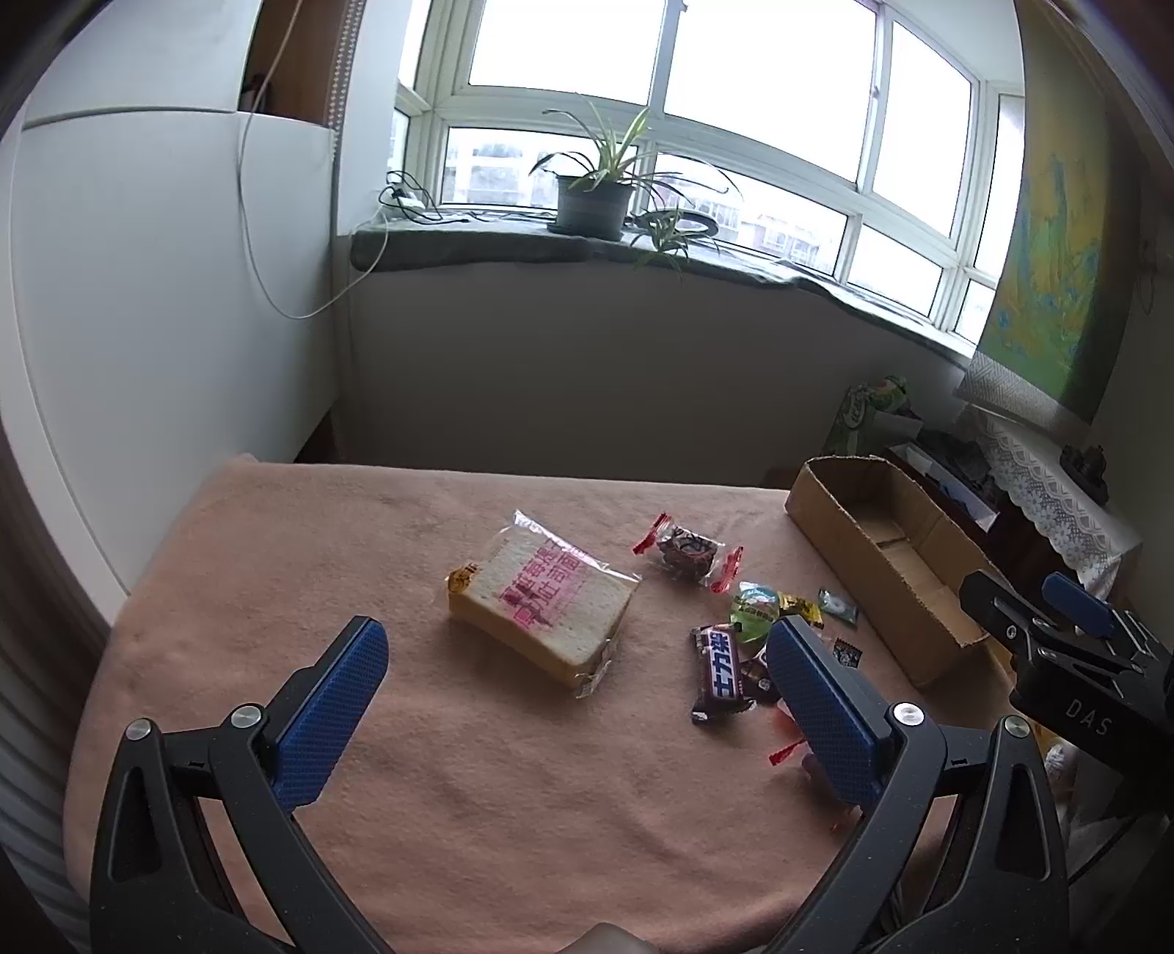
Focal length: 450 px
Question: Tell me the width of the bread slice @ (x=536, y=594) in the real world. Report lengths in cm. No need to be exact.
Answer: 11 cm

